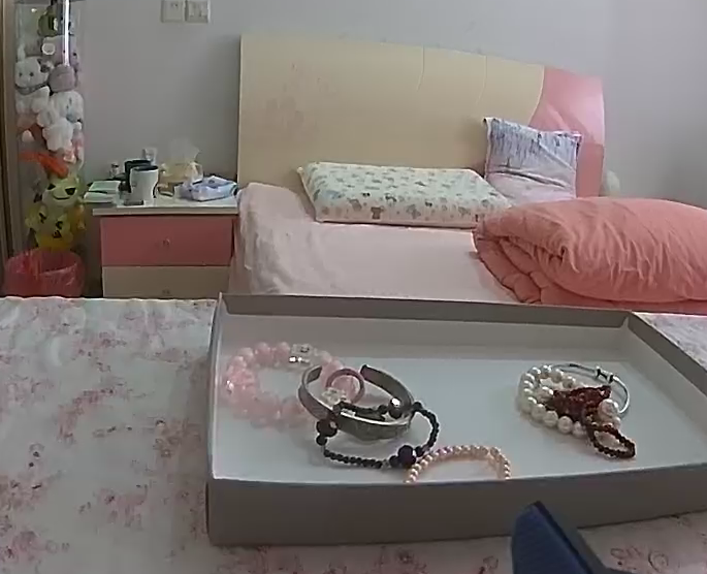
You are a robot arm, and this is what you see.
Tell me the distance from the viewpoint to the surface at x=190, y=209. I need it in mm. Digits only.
1974
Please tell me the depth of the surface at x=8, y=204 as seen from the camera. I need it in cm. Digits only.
214.0
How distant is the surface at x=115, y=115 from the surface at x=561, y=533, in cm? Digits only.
233.9
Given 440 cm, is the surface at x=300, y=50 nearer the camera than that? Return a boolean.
True
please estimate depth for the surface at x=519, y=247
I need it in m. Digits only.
1.594
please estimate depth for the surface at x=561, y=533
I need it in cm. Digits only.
9.7
